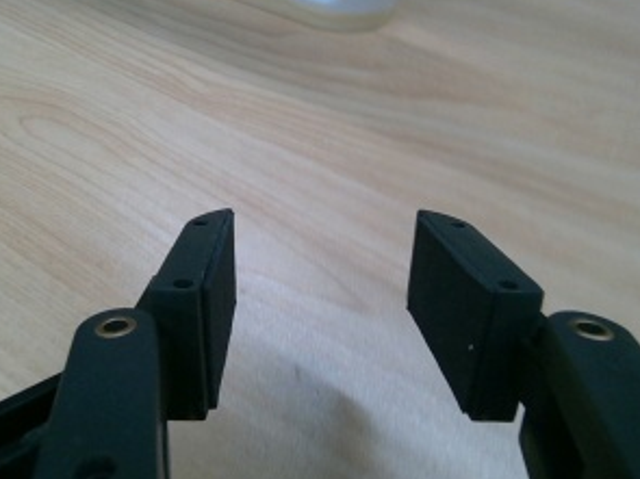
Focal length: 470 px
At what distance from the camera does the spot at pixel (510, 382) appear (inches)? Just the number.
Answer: 3.1
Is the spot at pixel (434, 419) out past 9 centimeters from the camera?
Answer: Yes.
